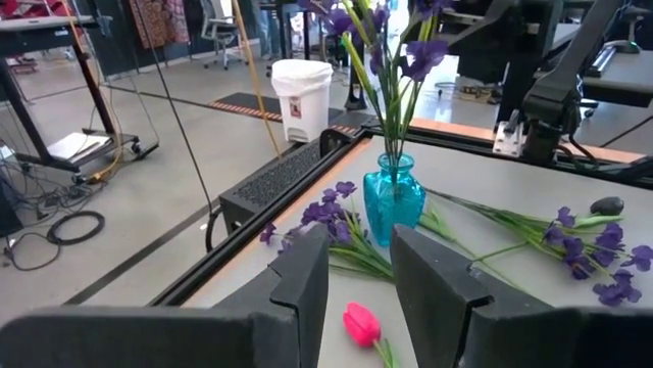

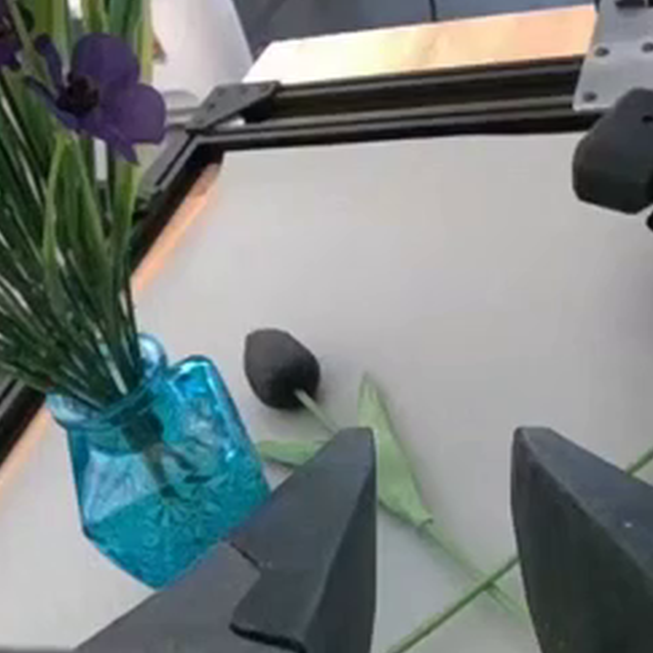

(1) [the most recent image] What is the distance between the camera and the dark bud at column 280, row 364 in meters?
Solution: 0.4
